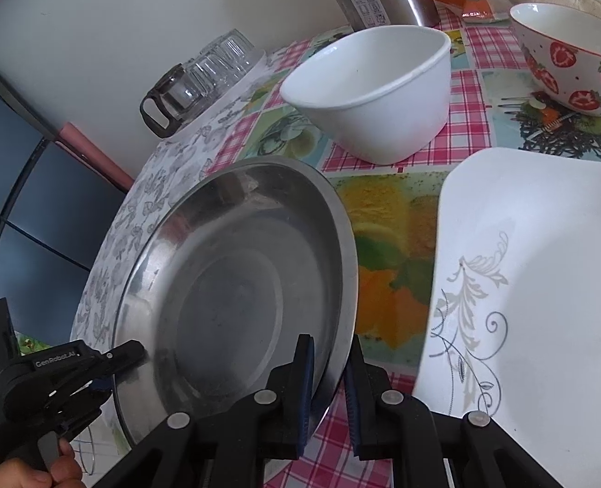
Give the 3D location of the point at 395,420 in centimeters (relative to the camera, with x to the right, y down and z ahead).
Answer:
(2.6, 4.9, 6.4)

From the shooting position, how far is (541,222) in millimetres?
96

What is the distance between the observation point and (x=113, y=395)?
0.563ft

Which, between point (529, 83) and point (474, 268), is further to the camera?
point (529, 83)

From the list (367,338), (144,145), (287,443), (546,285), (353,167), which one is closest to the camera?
(287,443)

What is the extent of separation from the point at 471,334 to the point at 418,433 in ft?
0.18

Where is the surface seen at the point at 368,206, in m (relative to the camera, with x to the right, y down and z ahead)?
(0.041, -0.023, 0.171)

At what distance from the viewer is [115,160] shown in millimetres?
1200

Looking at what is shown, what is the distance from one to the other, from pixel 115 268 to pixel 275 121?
0.32 m

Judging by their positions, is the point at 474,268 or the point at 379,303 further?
the point at 379,303

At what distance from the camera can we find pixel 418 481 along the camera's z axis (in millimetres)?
40

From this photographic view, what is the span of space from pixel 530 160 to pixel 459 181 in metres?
0.04

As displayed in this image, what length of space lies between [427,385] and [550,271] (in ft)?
0.26

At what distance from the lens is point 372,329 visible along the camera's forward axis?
13.2cm

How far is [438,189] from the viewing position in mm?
150

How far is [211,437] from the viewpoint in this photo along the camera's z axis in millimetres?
61

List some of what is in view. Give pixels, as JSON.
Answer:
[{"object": "white plate", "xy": [573, 312]}]

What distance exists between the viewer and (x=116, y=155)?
1153 mm
